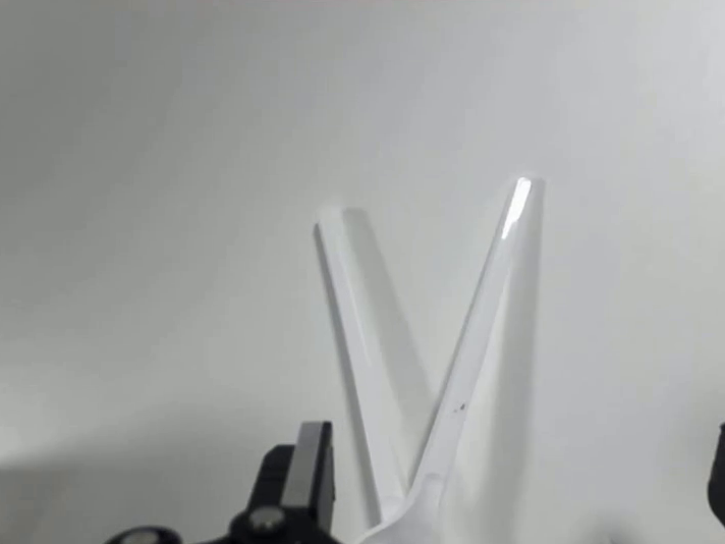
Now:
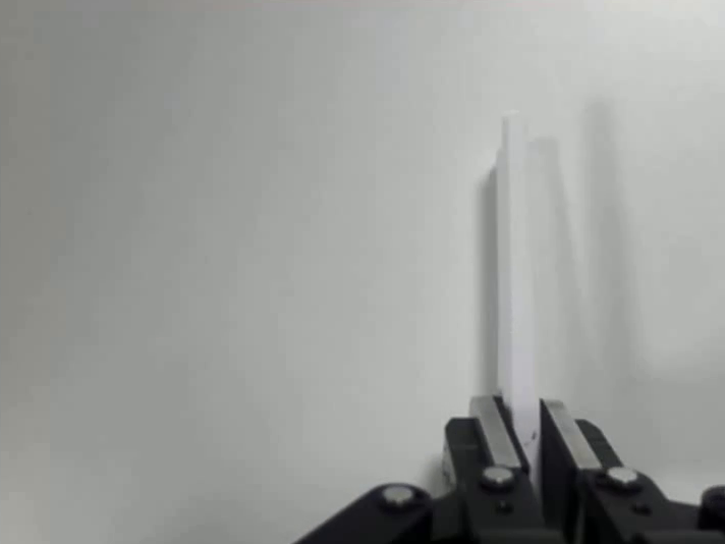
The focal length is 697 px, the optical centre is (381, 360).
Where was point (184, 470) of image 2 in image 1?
[171, 374]
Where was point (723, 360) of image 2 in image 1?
[590, 394]
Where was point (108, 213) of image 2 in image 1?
[167, 166]
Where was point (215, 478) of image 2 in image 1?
[191, 386]
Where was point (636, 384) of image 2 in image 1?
[520, 396]
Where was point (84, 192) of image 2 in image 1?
[154, 145]
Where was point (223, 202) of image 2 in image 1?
[252, 178]
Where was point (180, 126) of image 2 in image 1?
[236, 113]
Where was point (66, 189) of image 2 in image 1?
[141, 141]
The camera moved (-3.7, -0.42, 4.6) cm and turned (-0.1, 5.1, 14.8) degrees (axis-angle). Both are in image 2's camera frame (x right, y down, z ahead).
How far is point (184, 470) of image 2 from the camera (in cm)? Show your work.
In image 1: (171, 374)
Lens distortion: small
With the camera's turn undone = (171, 374) rotated by (0.1, -5.1, -14.8) degrees = (113, 436)
Parallax in x = 113 - 184 = -71 px
Pixels from centre = 113 - 381 = -268 px
Depth = (focal length * move right - pixels from centre * move ahead) / parallax = (697 * (-3.7) - (-268) * 4.6) / (-71) = (-2578.9 - (-1232.8)) / (-71) = -1346.1 / (-71) = 19.0 cm
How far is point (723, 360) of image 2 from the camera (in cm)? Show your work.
In image 1: (590, 394)
Lens distortion: small
With the camera's turn undone = (590, 394) rotated by (0.1, -5.1, -14.8) degrees = (526, 347)
Parallax in x = 526 - 723 = -197 px
Pixels from centre = 526 - 381 = 145 px
Depth = (focal length * move right - pixels from centre * move ahead) / parallax = (697 * (-3.7) - 145 * 4.6) / (-197) = (-2578.9 - 667) / (-197) = -3245.9 / (-197) = 16.5 cm
